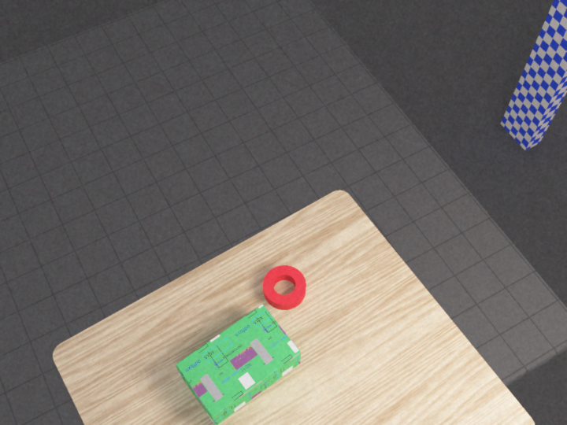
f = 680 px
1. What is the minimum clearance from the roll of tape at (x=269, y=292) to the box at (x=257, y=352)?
Around 2.0 cm.
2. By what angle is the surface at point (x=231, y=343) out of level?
Around 0 deg.
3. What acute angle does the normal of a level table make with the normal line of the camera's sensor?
Around 31 deg.
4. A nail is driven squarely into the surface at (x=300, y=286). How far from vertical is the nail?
Around 1 deg.
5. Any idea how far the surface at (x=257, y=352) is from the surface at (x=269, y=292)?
Around 10.3 cm.
